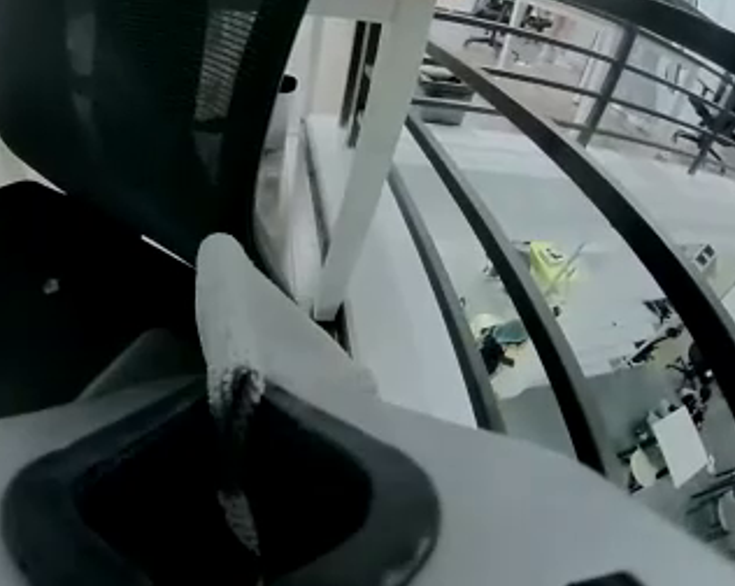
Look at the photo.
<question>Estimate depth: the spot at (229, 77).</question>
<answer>The camera is 17.7 centimeters from the spot at (229, 77).</answer>
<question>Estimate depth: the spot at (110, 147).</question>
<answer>The camera is 23.6 centimeters from the spot at (110, 147).</answer>
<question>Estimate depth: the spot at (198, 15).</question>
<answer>The camera is 15.8 centimeters from the spot at (198, 15).</answer>
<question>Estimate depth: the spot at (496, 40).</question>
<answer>The camera is 294.3 centimeters from the spot at (496, 40).</answer>
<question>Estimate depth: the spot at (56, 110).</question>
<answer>The camera is 22.4 centimeters from the spot at (56, 110).</answer>
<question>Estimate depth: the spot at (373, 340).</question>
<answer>The camera is 73.2 centimeters from the spot at (373, 340).</answer>
